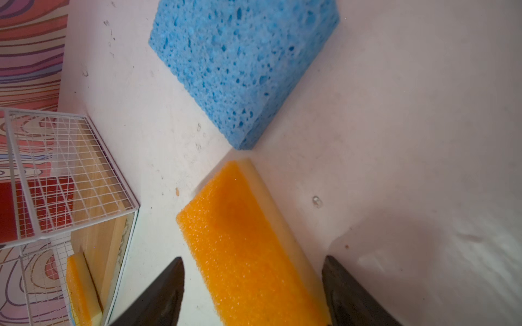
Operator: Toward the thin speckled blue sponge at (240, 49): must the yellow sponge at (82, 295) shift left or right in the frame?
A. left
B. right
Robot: B
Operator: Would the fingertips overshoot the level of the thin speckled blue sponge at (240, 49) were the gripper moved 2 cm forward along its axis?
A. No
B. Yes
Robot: A
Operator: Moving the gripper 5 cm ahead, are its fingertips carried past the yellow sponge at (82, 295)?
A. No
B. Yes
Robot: A
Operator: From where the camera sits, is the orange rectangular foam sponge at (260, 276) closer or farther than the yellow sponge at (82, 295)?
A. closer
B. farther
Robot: A
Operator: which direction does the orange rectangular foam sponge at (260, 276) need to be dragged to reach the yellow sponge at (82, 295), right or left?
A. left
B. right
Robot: A
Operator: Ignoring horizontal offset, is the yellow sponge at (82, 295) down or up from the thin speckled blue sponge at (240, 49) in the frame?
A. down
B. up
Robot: A
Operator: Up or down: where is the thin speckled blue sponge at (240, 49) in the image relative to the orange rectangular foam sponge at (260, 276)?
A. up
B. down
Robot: A
